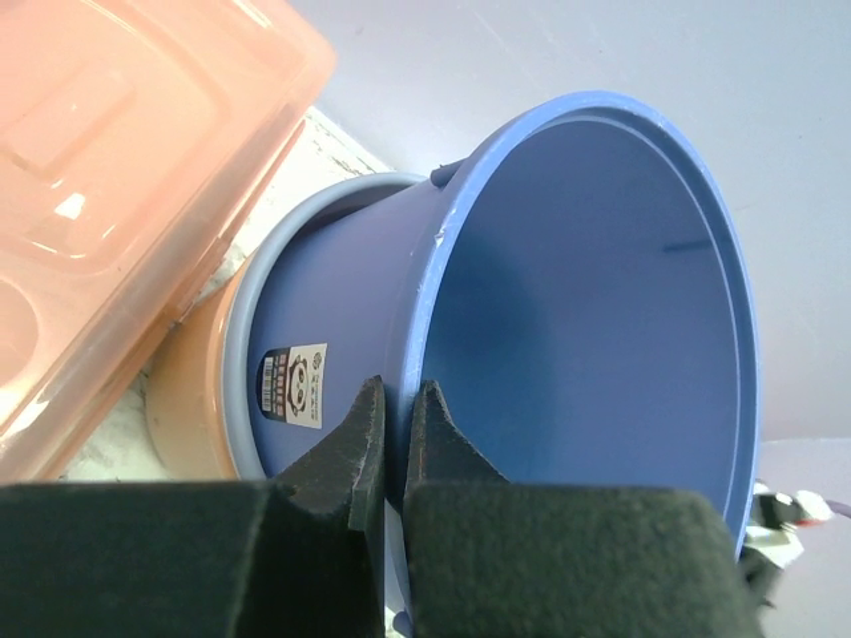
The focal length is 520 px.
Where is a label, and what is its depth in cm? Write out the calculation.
Location: (290, 372)
Endpoints: (287, 421), (292, 347)
Size in the image = √((292 − 287)² + (421 − 347)²) = 74 px
Physical size ≈ 2.8 cm
Depth = focal length × physical size ÷ size in the image = 520 × 2.8 ÷ 74 = 19.7 cm
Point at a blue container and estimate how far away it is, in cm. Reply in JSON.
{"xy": [556, 278], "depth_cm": 31.6}
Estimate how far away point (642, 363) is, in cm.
30.8
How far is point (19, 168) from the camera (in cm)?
26.9
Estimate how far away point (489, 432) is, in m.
0.332
